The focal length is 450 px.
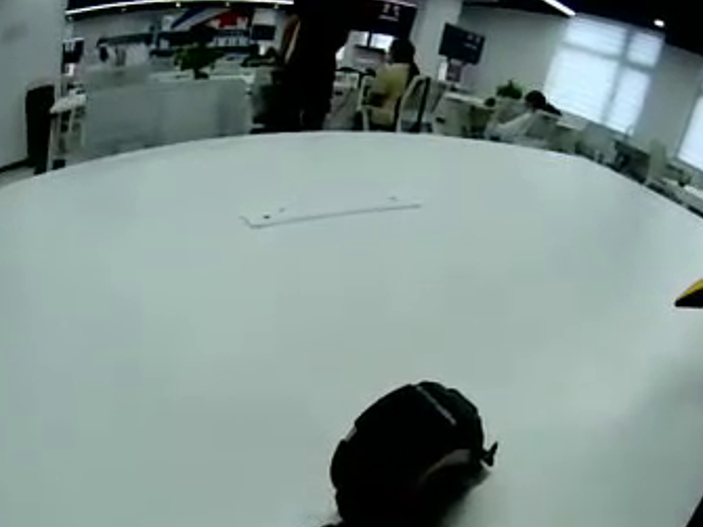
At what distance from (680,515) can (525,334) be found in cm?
24.2

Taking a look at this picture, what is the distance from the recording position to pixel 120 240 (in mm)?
541

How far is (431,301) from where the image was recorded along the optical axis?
468 mm

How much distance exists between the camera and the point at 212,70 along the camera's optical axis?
3882mm

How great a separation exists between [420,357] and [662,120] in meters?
5.97

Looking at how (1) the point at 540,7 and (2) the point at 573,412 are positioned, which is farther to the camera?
(1) the point at 540,7

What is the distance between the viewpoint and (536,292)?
1.706 ft

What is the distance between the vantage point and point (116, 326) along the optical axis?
0.38 metres

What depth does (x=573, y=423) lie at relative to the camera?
0.32 metres

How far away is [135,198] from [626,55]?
6.35 m

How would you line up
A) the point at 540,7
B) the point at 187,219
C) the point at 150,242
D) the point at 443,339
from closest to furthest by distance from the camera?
the point at 443,339
the point at 150,242
the point at 187,219
the point at 540,7

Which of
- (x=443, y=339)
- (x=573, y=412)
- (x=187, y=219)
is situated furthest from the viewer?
(x=187, y=219)

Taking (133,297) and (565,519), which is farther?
(133,297)

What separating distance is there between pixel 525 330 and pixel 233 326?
29.3 centimetres

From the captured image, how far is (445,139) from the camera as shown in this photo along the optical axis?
1433 mm

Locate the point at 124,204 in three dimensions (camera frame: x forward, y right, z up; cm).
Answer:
(65.8, -37.1, 11.4)

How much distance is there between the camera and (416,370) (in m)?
0.36

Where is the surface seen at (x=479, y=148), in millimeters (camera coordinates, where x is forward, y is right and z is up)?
(1409, 401, 397)

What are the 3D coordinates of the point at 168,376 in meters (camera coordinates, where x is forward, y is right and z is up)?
(0.329, -0.150, -0.080)

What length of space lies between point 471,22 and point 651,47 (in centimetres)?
312.2

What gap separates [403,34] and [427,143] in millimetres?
3053

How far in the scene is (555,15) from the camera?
18.134 feet

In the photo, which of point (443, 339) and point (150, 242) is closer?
point (443, 339)
